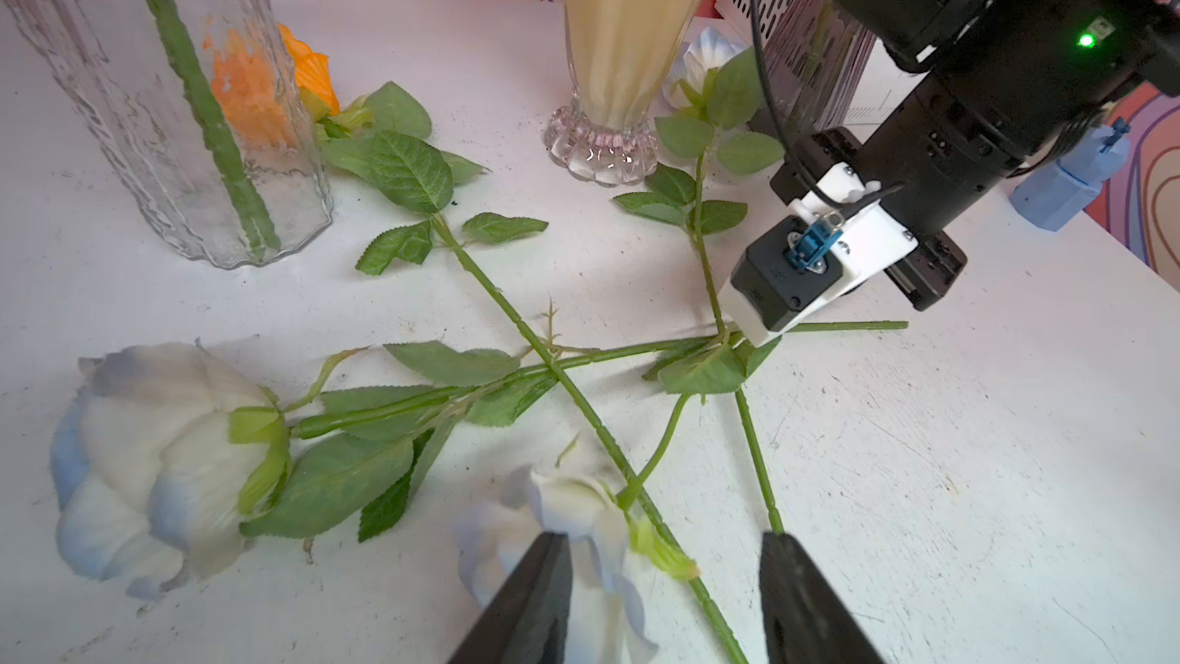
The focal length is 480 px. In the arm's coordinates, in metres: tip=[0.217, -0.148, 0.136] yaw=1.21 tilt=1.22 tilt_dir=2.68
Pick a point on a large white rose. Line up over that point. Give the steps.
Large white rose: pixel (148, 463)
Where the gripper would land: (576, 655)
Offset right in the picture: about -0.138 m
Offset up in the picture: about 0.032 m
Picture right, in the arm's axes = (cos(yaw), sin(yaw)) = (cos(1.21), sin(1.21)) = (0.353, 0.936)
Picture up, in the arm's axes = (-sin(yaw), cos(yaw)) = (-0.936, 0.353)
Move = offset right * picture right + offset up * picture up = -0.138 * (0.353, 0.936) + 0.032 * (-0.936, 0.353) = (-0.079, -0.118) m
Target = tip + move = (0.217, -0.148) + (-0.079, -0.118) = (0.138, -0.266) m
Length of the move = sqrt((-0.079)^2 + (-0.118)^2) = 0.142 m
Lined up already (within 0.02 m)? 0.142 >= 0.02, so no
